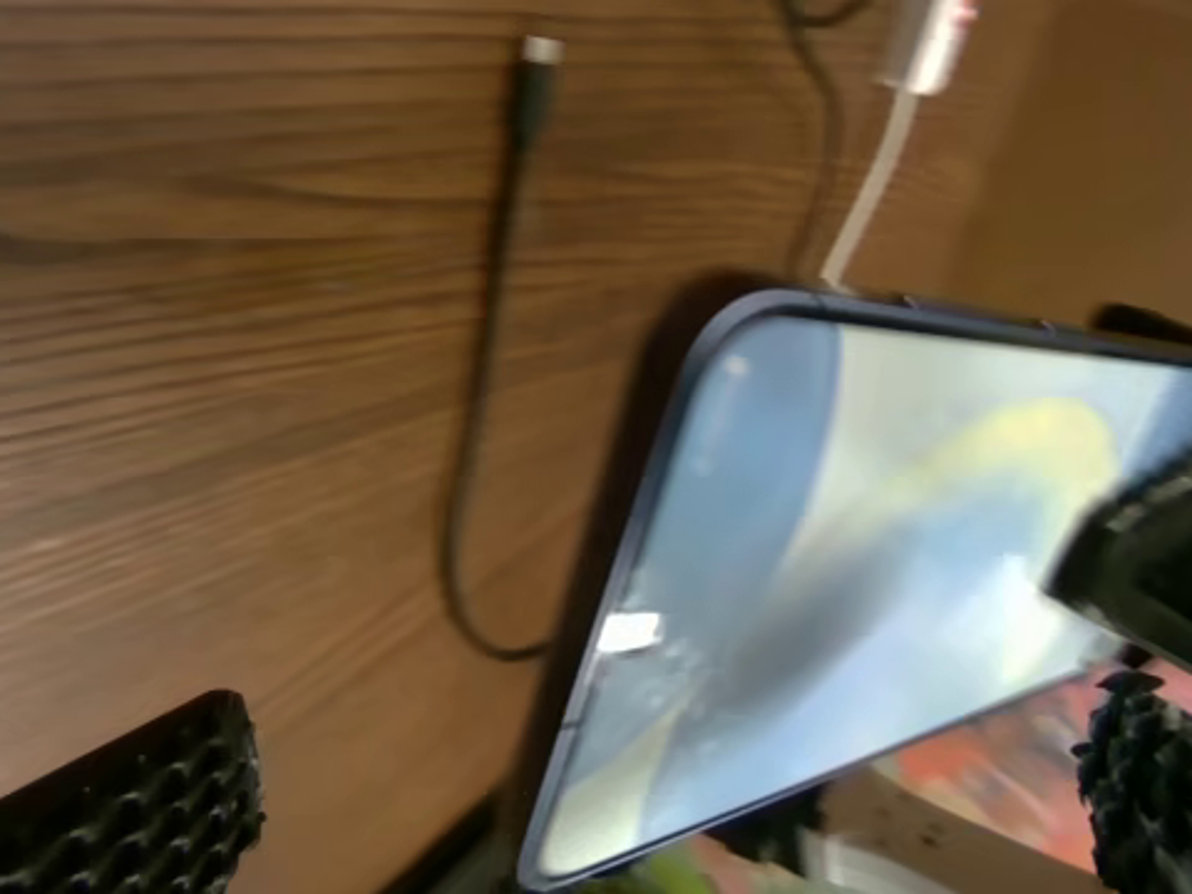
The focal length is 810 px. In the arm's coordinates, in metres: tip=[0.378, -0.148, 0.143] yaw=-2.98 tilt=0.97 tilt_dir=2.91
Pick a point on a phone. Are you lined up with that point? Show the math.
Phone: at (813, 617)
Where the gripper would land if it went straight down: (640, 734)
Error right in the image ~ 0.022 m
Error up in the image ~ 0.006 m
Image right, in the arm's axes = (cos(yaw), sin(yaw)) = (cos(-2.98), sin(-2.98)) = (-0.987, -0.161)
Image up, in the arm's axes = (-sin(yaw), cos(yaw)) = (0.161, -0.987)
Move = error right * image right + error up * image up = 0.022 * (-0.987, -0.161) + 0.006 * (0.161, -0.987) = (-0.021, -0.009) m
Target = tip + move = (0.378, -0.148) + (-0.021, -0.009) = (0.357, -0.157) m
Length of the move = sqrt((-0.021)**2 + (-0.009)**2) = 0.023 m
Lined up (within 0.02 m)? 0.023 >= 0.02, so no
